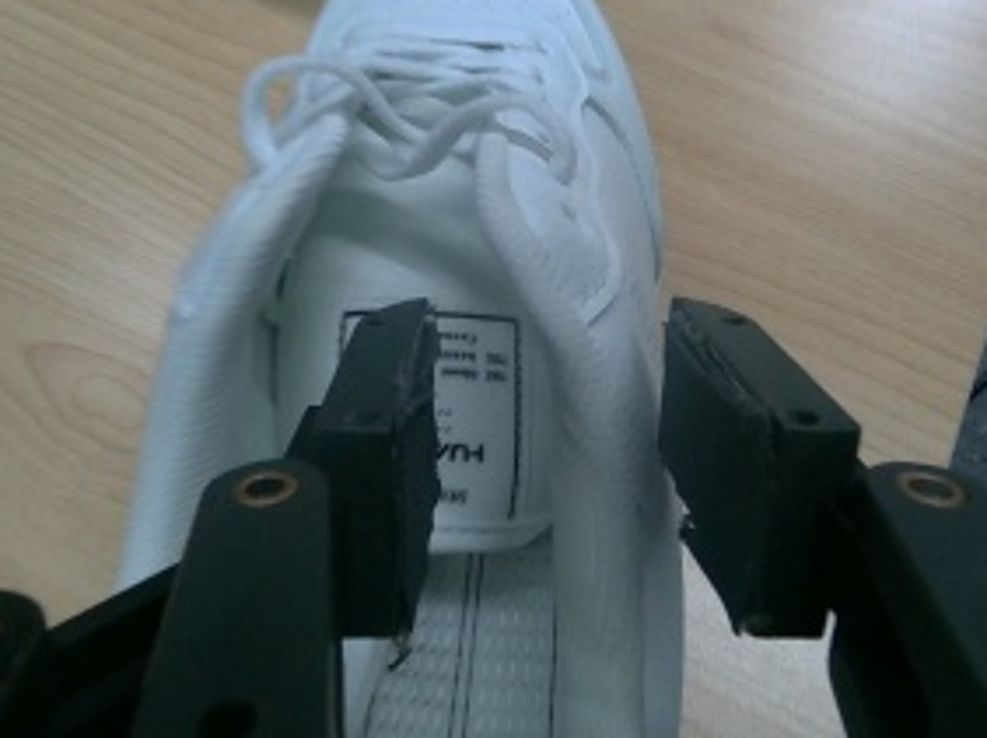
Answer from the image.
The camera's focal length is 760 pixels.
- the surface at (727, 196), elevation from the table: 0 cm
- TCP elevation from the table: 9 cm
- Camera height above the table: 19 cm
